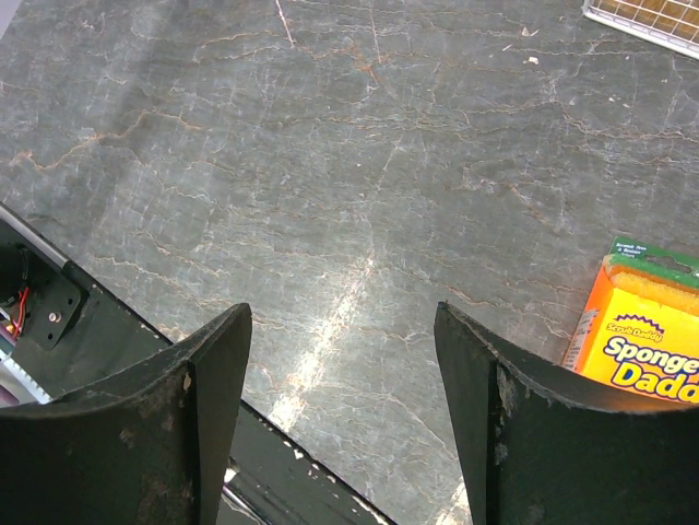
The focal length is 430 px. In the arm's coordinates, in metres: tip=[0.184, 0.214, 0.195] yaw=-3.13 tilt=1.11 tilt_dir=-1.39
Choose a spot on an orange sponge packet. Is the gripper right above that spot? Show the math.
Orange sponge packet: pixel (635, 343)
Going straight down, the gripper lands at: (420, 332)
Offset right in the picture ≈ 0.121 m
Offset up in the picture ≈ -0.011 m
Picture right, in the arm's axes = (cos(yaw), sin(yaw)) = (cos(-3.13), sin(-3.13)) = (-1.000, -0.012)
Picture up, in the arm's axes = (-sin(yaw), cos(yaw)) = (0.012, -1.000)
Move = offset right * picture right + offset up * picture up = 0.121 * (-1.000, -0.012) + (-0.011) * (0.012, -1.000) = (-0.121, 0.010) m
Target = tip + move = (0.184, 0.214) + (-0.121, 0.010) = (0.063, 0.224) m
Distance to move = sqrt((-0.121)^2 + 0.010^2) = 0.121 m
Lined up (within 0.02 m)? 0.121 >= 0.02, so no
